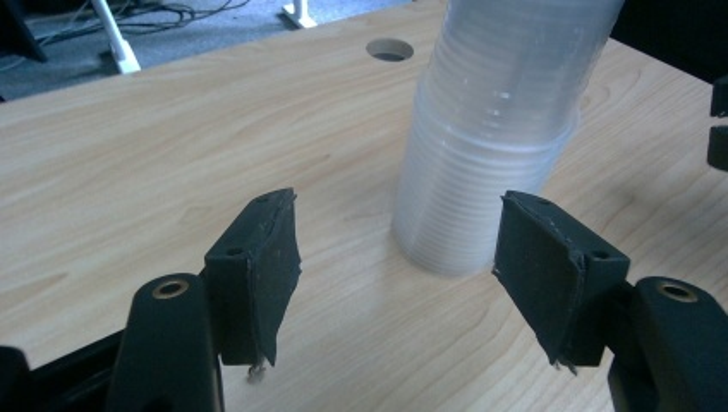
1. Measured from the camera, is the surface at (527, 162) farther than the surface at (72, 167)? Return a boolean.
false
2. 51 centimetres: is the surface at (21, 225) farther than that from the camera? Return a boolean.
false
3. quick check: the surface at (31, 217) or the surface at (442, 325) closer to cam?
the surface at (442, 325)
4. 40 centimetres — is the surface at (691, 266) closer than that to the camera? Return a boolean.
true
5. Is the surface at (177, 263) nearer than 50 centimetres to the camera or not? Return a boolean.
true
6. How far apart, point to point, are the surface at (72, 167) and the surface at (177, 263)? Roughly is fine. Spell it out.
twelve centimetres
